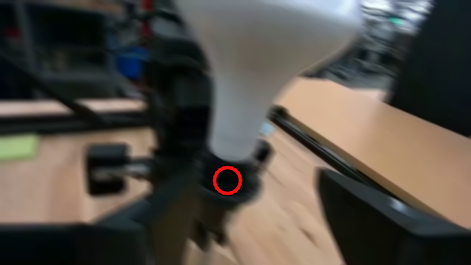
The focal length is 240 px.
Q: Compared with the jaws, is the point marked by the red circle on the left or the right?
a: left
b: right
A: a
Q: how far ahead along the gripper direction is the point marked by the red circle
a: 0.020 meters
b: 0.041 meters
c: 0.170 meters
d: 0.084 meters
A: b
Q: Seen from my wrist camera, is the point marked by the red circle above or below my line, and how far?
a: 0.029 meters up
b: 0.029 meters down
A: b
